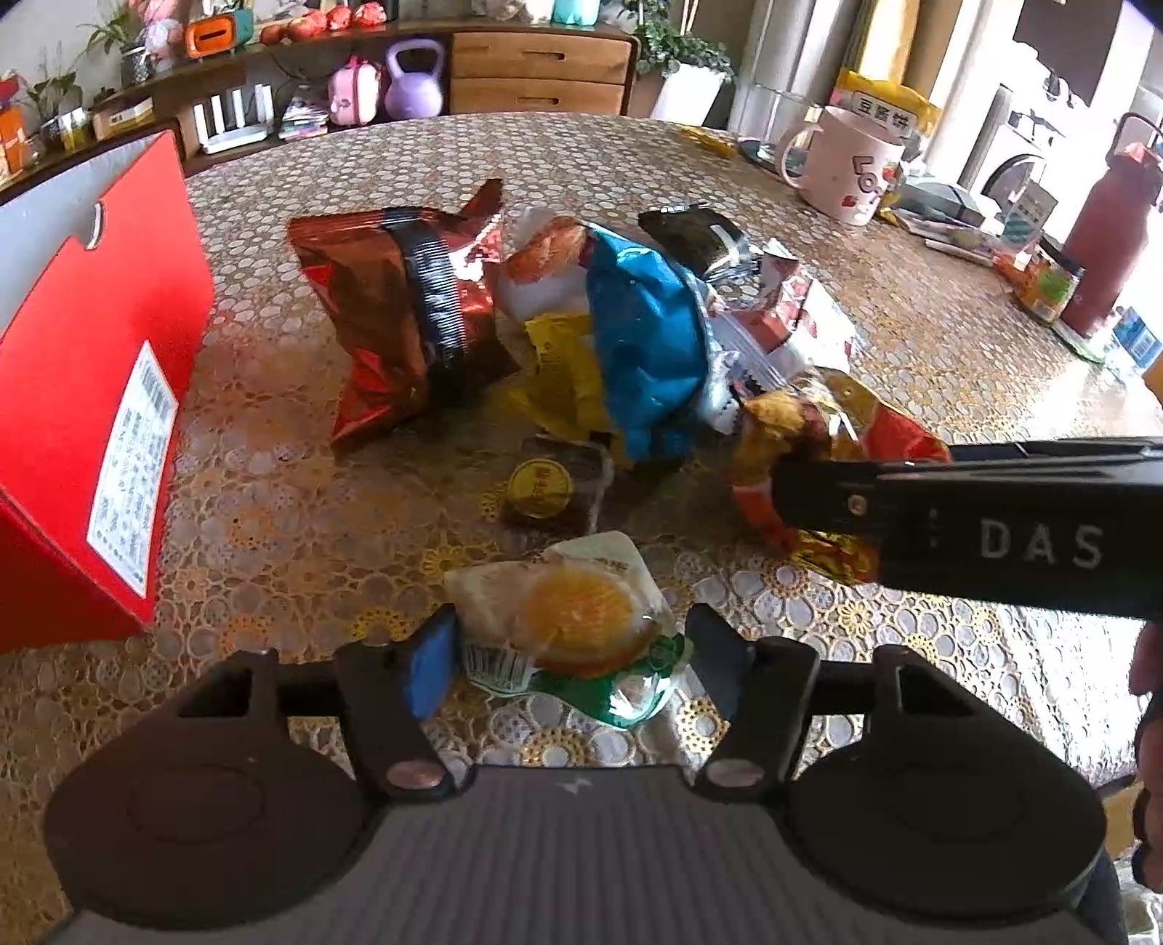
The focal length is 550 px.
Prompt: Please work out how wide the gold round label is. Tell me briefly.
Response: roughly 0.8 inches

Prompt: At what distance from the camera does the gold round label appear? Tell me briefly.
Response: It's 6.7 inches away.

